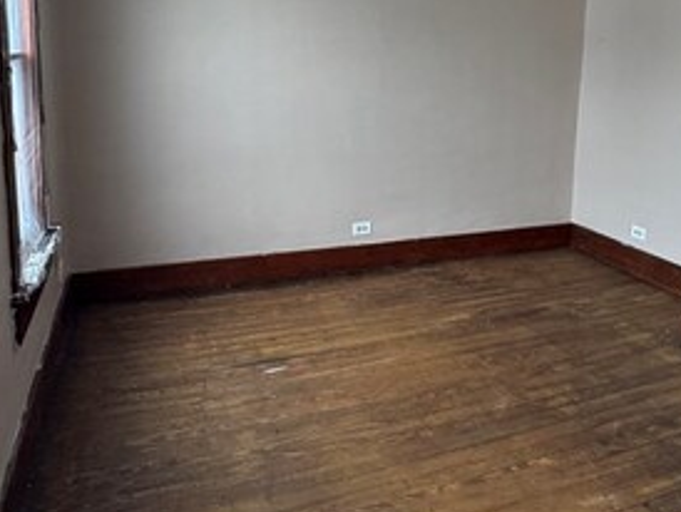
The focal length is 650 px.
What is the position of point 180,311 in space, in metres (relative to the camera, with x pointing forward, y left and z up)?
(3.75, 0.82, -0.26)

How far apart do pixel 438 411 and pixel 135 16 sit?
2.53 m

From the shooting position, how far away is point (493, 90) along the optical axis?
4265 millimetres

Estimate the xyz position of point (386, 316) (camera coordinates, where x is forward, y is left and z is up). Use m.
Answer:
(3.63, -0.28, -0.30)

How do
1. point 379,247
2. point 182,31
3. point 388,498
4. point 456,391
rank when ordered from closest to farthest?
1. point 388,498
2. point 456,391
3. point 182,31
4. point 379,247

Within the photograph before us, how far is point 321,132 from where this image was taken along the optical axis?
3989 mm

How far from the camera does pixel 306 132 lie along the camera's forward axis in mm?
3961

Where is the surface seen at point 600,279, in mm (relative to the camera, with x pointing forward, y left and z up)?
(4120, -1707, -140)

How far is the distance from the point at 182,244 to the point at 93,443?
1498 millimetres

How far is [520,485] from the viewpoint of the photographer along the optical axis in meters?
2.30

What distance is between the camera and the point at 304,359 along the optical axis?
3.21 metres

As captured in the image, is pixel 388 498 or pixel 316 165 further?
pixel 316 165

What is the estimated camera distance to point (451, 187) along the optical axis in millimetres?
4375

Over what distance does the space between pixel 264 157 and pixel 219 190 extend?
1.03ft

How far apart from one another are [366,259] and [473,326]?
1043 millimetres

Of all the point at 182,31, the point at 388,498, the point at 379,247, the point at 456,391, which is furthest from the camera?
the point at 379,247

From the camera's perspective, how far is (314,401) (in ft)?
9.38

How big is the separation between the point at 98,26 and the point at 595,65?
3175mm

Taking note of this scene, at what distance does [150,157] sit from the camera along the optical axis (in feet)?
12.3

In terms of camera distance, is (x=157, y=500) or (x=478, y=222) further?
(x=478, y=222)

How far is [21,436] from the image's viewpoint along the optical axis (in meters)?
2.49

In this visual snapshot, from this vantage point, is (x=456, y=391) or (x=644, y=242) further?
(x=644, y=242)

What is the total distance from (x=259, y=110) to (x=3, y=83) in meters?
1.85
